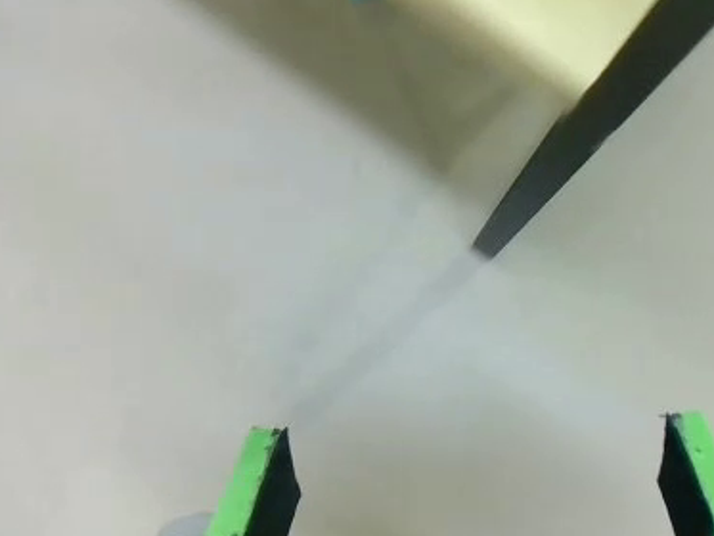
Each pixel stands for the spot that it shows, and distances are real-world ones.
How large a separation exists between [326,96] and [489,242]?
10.3cm

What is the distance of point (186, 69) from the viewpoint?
32.1cm

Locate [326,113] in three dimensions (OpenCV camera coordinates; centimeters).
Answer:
(-1.5, -7.2, 31.7)

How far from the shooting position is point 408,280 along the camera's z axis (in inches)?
12.01

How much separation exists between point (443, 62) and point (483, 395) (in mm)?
159

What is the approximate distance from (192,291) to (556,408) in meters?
0.171

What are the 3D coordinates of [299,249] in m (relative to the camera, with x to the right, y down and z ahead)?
(-0.026, -0.008, 0.307)

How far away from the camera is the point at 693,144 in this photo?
31.5 cm

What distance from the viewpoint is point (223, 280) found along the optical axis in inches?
12.02

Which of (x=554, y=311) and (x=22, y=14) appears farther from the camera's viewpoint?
(x=22, y=14)

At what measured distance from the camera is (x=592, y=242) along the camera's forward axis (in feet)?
1.009

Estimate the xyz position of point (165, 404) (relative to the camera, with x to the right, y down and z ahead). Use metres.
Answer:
(-0.086, 0.061, 0.297)

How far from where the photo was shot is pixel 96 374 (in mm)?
299

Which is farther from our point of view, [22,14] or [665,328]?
[22,14]

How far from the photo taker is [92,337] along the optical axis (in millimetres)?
301

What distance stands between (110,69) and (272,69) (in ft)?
0.274

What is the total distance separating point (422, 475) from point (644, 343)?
4.70 inches

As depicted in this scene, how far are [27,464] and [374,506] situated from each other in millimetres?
163

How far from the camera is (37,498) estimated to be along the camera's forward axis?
289mm

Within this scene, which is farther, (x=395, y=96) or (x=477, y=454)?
(x=395, y=96)

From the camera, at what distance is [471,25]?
152 millimetres
